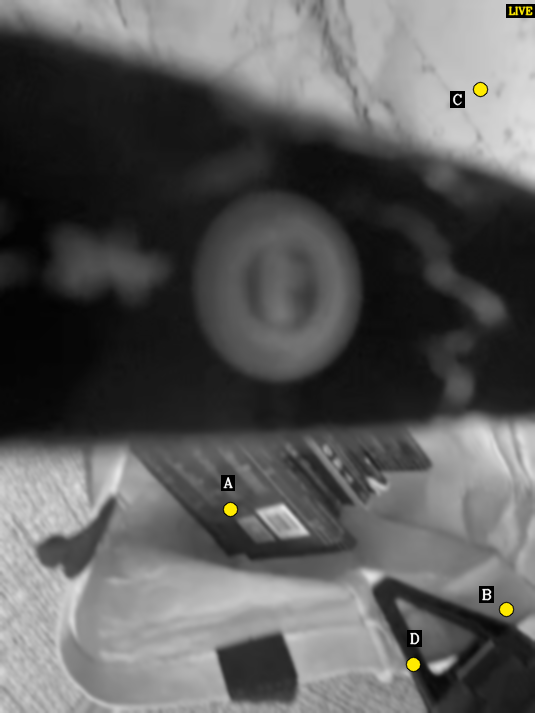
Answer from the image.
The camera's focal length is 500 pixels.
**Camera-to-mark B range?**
33.7 cm

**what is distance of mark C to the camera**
28.7 cm

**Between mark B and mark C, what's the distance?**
31.4 cm

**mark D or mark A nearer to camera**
mark D

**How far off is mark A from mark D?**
15.1 cm

